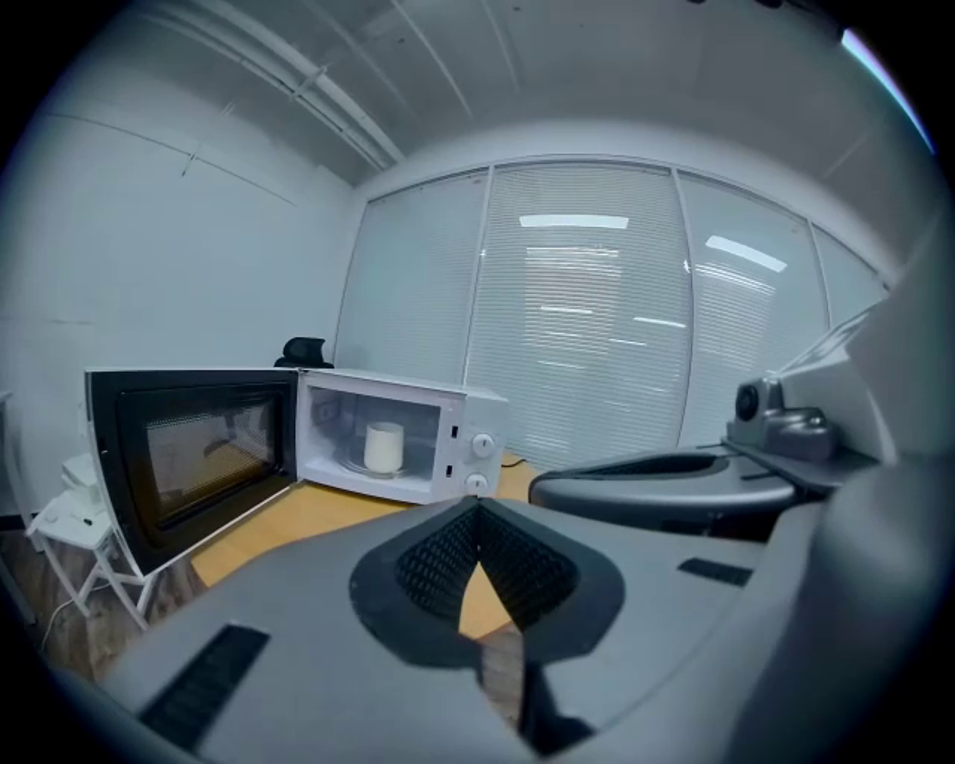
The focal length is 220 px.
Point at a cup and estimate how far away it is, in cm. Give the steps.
Pixel: (384, 446)
Endpoints: (364, 448), (402, 448)
Size in the image = 402 − 364 = 38 px
True size ≈ 8.2 cm
Depth = focal length × true size ÷ size in the image = 220 × 8.2 ÷ 38 = 47.5 cm
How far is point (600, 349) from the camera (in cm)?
100.3
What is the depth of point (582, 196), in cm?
100.3
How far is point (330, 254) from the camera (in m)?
1.655
